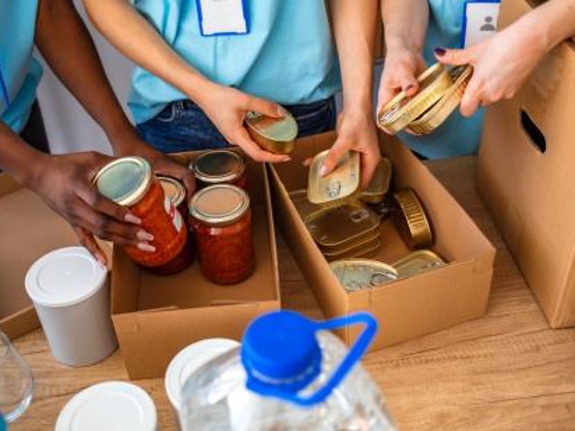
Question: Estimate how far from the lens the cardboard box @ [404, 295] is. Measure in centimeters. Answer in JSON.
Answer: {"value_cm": 118}

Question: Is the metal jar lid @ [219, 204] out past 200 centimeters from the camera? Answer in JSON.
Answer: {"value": false}

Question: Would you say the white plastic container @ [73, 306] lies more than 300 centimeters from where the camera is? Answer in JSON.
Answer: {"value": false}

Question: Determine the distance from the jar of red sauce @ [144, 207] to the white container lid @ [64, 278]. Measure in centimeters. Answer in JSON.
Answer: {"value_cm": 13}

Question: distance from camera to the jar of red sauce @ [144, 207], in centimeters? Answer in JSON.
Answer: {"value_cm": 114}

